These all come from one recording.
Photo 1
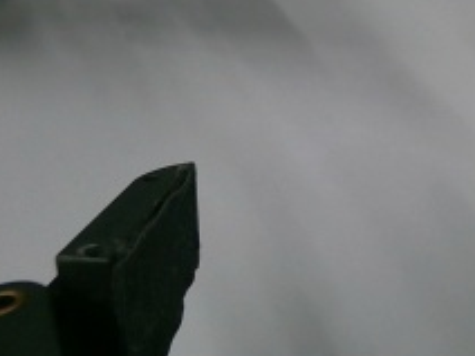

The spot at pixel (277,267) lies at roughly 0.187 meters from the camera.
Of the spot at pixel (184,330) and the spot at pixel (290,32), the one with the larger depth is the spot at pixel (290,32).
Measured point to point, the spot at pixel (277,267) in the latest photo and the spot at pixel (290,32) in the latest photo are 0.149 meters apart.
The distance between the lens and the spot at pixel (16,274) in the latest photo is 0.204 meters.
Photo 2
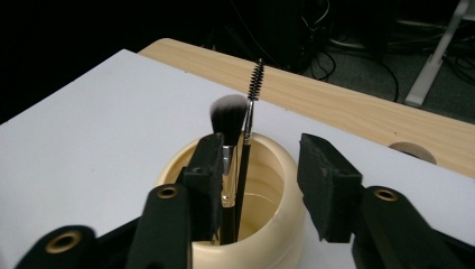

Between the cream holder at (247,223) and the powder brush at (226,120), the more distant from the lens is the cream holder.
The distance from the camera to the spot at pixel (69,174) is 0.314 meters.
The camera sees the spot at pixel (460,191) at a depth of 0.217 meters.
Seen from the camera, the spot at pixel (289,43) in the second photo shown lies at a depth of 1.331 meters.
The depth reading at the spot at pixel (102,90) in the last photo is 0.433 meters.
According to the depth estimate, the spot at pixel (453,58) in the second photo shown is 1.289 meters from the camera.
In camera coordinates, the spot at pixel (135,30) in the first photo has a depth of 0.296 meters.
